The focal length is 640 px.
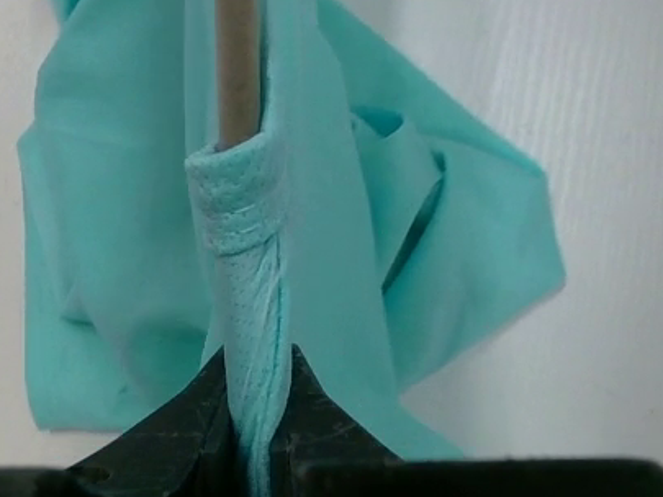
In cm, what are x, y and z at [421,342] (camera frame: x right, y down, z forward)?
(3.6, 3.9, 26.3)

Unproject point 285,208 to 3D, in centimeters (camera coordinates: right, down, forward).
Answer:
(-0.7, -0.6, 10.1)

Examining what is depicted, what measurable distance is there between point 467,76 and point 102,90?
0.159m

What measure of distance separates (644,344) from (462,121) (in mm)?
117

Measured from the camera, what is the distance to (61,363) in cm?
30.3

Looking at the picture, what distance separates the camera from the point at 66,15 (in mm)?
323

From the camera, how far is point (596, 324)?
0.872 feet

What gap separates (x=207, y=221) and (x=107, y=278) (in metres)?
0.186

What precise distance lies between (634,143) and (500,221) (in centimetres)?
6.8

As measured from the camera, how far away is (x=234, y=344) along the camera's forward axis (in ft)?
0.322

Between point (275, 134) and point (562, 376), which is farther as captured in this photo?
point (562, 376)

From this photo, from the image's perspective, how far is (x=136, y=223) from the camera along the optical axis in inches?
10.39

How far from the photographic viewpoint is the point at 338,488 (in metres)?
0.032

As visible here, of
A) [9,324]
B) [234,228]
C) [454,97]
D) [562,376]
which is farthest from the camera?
[9,324]

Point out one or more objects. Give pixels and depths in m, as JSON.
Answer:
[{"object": "t-shirt", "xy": [133, 210], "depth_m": 0.265}]

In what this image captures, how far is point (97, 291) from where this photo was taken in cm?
26.6

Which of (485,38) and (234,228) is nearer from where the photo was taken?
(234,228)

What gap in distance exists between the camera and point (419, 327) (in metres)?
0.260
